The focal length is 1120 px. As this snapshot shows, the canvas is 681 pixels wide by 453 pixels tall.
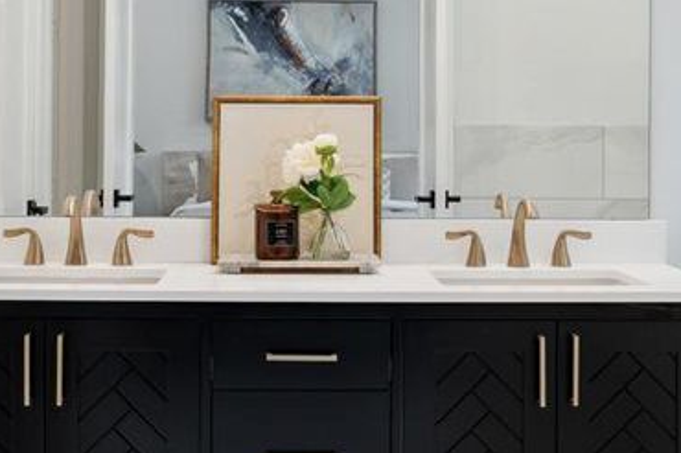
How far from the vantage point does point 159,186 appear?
2733 mm

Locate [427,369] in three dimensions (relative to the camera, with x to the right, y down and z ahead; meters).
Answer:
(0.18, 0.29, 2.31)

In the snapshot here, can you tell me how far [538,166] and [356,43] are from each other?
0.54 meters

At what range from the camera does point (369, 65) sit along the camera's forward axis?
2.73m

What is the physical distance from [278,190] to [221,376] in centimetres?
57

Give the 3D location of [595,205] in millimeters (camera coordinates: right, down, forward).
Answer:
(626, -55, 2777)

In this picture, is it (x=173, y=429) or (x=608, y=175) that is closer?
(x=173, y=429)

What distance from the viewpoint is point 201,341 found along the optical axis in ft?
7.49

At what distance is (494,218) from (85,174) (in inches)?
39.7

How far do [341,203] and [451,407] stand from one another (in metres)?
0.56

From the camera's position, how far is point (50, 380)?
7.46ft

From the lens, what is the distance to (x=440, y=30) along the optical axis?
8.98 ft

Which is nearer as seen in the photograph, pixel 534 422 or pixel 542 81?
pixel 534 422

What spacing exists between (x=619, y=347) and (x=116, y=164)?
1247mm

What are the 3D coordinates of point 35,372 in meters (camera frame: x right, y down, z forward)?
(-0.62, 0.29, 2.27)

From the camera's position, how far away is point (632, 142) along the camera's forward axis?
2.77 metres

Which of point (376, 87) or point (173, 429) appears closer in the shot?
point (173, 429)

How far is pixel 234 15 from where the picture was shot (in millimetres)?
2713

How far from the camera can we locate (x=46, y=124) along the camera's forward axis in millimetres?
2714

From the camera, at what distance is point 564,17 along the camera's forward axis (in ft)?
9.01

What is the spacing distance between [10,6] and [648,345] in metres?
1.68
